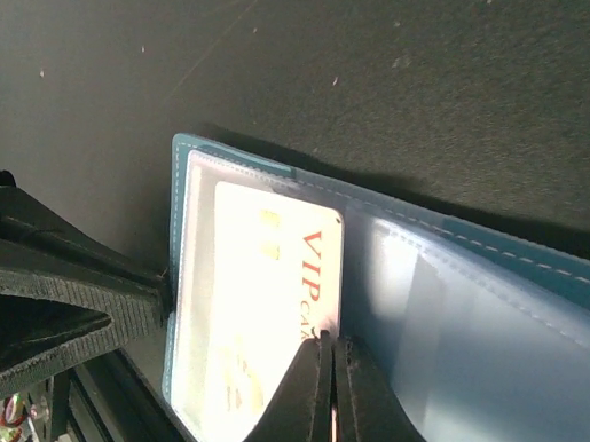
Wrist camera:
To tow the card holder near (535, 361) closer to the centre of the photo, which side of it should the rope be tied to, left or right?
Left.
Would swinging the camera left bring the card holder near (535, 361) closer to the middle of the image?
No.
